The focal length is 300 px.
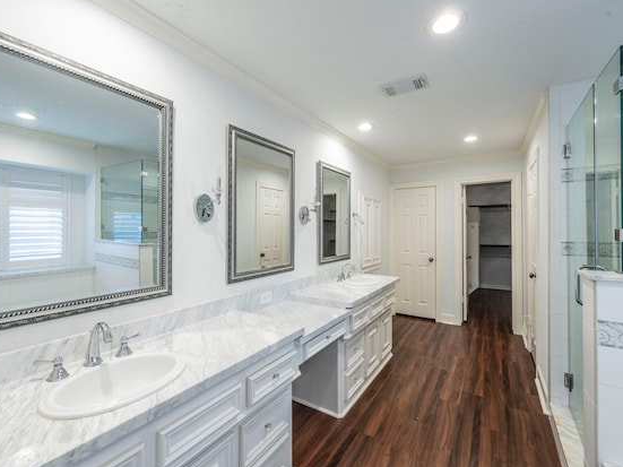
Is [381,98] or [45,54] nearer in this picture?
[45,54]

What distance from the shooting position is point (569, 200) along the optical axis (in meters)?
2.21

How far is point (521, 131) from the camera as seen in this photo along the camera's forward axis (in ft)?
10.6

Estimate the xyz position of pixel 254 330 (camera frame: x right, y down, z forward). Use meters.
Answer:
(-0.31, 0.53, 1.64)

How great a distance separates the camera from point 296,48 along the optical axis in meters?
1.78

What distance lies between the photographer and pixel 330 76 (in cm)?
210

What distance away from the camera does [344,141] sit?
3.46m

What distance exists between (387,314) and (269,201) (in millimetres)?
1734

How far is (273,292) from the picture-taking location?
2.35m

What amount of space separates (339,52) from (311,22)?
32 cm

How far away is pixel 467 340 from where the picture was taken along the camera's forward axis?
376 cm

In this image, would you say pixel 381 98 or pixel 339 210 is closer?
pixel 381 98

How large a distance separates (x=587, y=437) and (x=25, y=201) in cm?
269

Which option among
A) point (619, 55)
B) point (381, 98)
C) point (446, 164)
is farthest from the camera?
point (446, 164)

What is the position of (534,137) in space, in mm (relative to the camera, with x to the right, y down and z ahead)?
(2215, -958, 2986)

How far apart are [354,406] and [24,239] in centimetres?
234

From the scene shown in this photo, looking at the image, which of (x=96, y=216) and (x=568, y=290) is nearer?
(x=96, y=216)

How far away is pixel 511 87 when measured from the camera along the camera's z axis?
88.5 inches

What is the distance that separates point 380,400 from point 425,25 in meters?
2.63

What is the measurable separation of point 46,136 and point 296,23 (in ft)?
4.20

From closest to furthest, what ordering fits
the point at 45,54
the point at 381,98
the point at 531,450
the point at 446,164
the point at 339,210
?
the point at 45,54, the point at 531,450, the point at 381,98, the point at 339,210, the point at 446,164

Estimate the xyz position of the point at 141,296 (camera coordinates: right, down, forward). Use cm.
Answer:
(-86, 32, 152)

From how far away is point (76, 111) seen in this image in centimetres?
132
